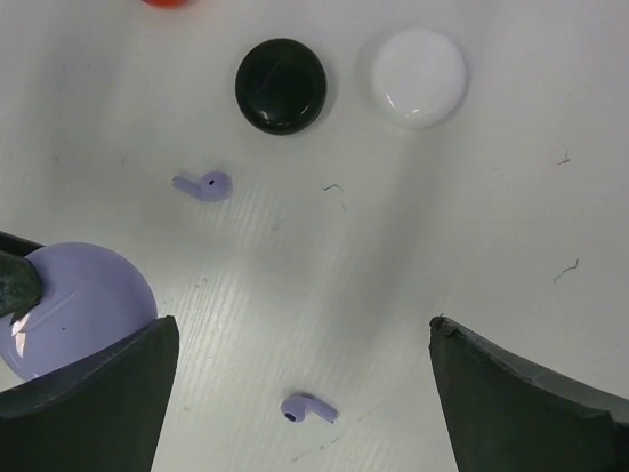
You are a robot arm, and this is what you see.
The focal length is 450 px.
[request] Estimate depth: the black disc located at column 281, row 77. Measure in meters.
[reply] ~0.228 meters
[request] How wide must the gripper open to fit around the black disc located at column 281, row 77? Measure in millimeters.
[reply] ~47 millimeters
